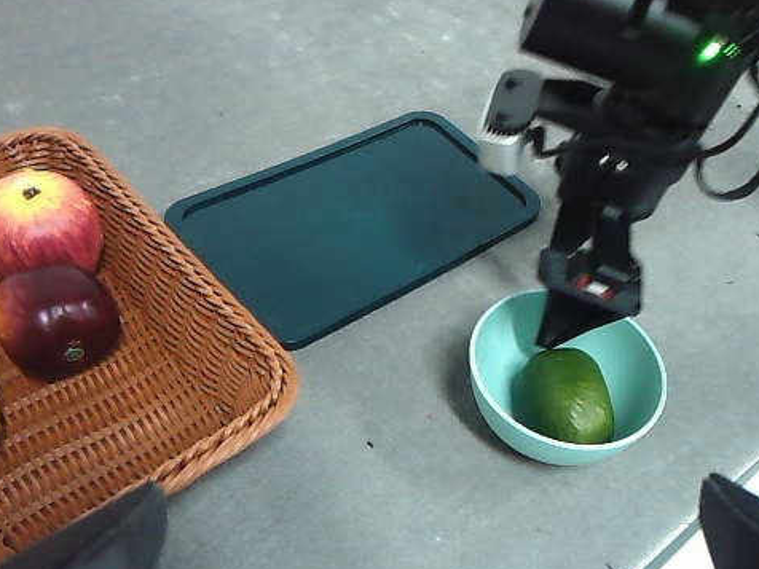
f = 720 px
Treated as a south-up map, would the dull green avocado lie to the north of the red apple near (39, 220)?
yes

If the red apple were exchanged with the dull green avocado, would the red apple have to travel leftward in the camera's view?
no

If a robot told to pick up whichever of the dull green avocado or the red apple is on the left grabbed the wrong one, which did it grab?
the dull green avocado

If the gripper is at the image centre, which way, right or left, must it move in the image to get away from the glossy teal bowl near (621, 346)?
left

